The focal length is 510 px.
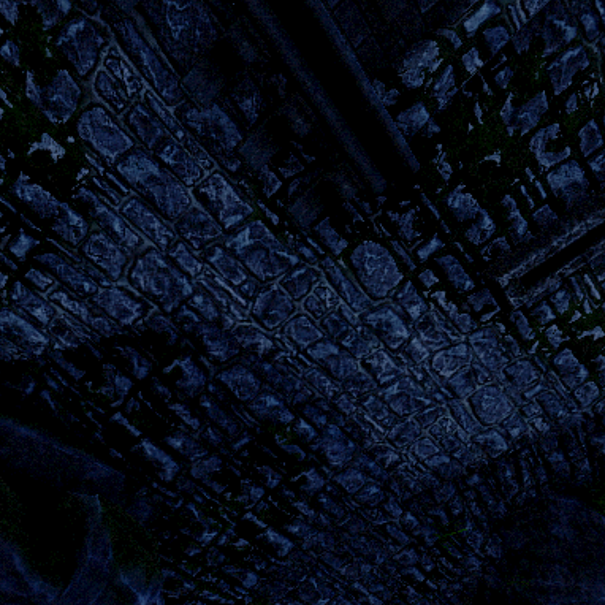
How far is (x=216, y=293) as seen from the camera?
659 cm

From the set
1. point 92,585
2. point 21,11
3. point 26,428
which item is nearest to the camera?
point 21,11

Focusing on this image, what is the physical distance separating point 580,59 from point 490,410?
5021mm

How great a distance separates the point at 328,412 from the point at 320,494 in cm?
153

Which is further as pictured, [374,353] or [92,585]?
[374,353]

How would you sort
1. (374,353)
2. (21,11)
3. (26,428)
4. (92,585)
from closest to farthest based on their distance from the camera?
(21,11), (92,585), (26,428), (374,353)

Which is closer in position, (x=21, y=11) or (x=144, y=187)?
(x=21, y=11)

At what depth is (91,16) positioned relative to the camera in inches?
193

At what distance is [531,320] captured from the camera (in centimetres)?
800

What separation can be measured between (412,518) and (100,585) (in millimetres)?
6117

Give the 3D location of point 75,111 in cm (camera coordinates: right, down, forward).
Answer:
(-233, -192, 521)

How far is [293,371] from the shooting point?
751cm

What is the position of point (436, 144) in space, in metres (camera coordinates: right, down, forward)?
(1.43, -1.70, 6.34)

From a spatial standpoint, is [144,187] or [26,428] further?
[26,428]

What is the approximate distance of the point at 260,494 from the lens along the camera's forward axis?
26.1 ft

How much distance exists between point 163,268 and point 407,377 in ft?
13.5

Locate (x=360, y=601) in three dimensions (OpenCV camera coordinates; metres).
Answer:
(1.23, 6.30, 10.18)

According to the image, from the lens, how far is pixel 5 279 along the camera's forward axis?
19.1ft

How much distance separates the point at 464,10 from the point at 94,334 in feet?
17.8

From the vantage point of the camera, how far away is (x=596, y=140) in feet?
22.2

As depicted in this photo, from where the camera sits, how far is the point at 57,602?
5.29 meters

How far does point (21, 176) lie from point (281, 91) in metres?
2.90

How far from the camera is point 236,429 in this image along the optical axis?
7.32 metres
